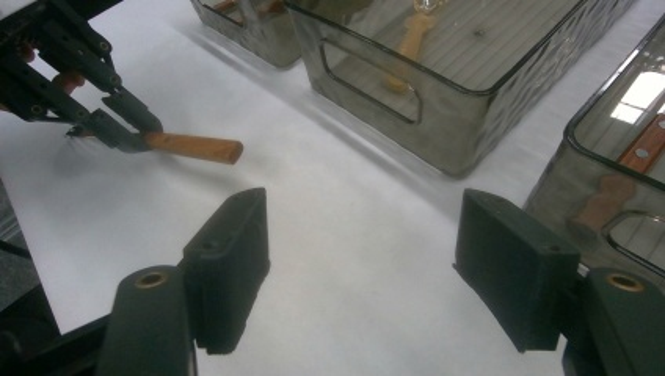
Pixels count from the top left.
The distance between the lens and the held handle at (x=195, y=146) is 23.3 centimeters.
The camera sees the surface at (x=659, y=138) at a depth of 20.0 centimeters.
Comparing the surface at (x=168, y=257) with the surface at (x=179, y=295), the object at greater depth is the surface at (x=168, y=257).
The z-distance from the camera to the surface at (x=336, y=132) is 25.7 centimeters.
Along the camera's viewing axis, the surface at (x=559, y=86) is 24.3 centimeters out.
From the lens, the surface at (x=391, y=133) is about 23.6 centimeters away.
